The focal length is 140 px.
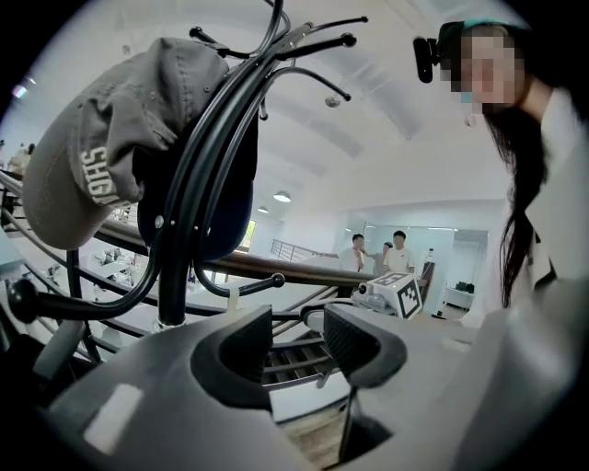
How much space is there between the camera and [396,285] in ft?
0.580

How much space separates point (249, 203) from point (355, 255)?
8.598 ft

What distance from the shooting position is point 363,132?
2483 mm

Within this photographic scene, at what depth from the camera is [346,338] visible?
0.074 metres

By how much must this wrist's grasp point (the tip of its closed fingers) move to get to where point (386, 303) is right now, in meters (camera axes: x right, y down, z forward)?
(0.133, 0.049, 0.068)

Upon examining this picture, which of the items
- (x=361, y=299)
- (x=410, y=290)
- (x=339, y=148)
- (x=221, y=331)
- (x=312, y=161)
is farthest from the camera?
(x=312, y=161)

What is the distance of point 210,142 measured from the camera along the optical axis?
0.110 m

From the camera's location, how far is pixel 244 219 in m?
0.187

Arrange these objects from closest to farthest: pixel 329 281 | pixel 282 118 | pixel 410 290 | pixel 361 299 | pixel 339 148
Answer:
pixel 410 290
pixel 361 299
pixel 329 281
pixel 282 118
pixel 339 148

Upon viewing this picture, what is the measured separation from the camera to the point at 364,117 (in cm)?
206.2

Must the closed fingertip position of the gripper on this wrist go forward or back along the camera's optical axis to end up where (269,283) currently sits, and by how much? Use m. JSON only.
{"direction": "forward", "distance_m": 0.087}

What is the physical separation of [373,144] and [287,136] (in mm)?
2150

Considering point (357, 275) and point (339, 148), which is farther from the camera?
point (339, 148)

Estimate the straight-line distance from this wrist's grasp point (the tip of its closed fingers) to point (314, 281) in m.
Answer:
0.533

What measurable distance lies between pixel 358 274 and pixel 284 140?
3867 millimetres

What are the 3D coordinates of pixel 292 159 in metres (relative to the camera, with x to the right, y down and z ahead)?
(-0.083, -2.389, 4.010)

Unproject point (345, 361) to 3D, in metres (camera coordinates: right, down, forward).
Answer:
(0.034, 0.085, 0.071)

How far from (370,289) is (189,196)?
0.941ft

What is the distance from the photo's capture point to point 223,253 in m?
0.173

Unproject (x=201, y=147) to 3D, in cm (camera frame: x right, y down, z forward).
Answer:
(-9.0, -8.5, 10.5)

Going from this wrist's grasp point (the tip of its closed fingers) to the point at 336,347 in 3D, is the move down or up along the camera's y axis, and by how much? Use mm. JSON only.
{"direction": "down", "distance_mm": 27}

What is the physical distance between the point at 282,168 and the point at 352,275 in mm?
4664

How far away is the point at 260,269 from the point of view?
1.578 feet

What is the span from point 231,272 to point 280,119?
3606 millimetres

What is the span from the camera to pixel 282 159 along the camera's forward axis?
4.087 m

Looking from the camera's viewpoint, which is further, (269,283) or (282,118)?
(282,118)

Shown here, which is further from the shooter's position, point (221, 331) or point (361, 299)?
point (361, 299)
